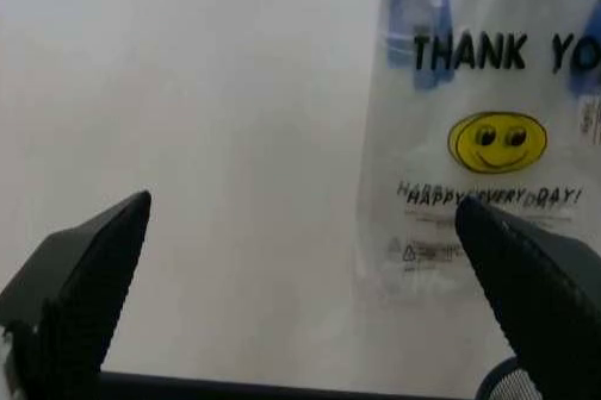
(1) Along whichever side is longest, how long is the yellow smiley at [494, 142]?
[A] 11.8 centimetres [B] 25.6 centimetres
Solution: A
